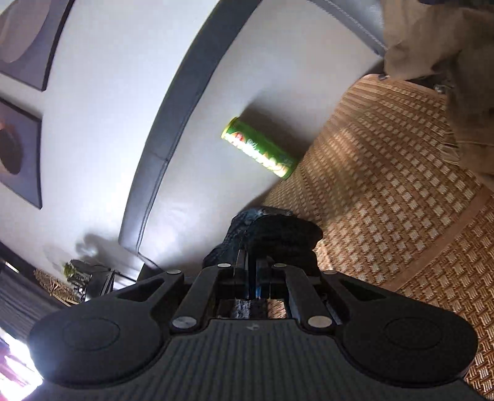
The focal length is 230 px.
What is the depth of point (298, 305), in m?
0.067
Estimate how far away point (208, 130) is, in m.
0.637
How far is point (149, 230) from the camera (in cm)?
86.1
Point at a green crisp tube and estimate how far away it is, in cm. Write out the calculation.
Position in the image: (237, 133)
Opposite edges: (253, 158), (266, 138)
Size in pixels = √((266 − 253)² + (158 − 138)²) = 24 px
True size ≈ 6.5 cm
Depth = focal length × true size / size in pixels = 230 × 6.5 / 24 = 62.3 cm
